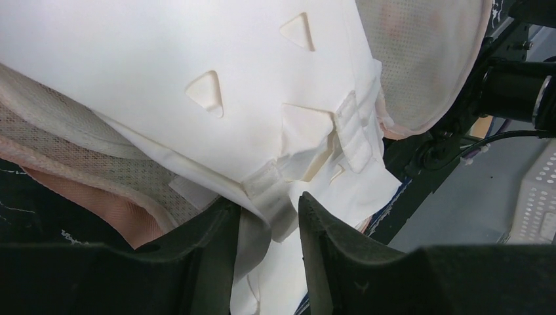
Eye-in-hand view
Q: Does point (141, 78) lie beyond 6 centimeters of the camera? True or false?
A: true
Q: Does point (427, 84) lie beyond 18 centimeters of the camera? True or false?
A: true
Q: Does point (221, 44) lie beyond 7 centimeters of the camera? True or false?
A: true
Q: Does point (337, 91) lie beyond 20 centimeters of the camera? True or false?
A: false
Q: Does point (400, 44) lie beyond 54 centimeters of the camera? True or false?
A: false
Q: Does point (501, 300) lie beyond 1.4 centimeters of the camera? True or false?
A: true
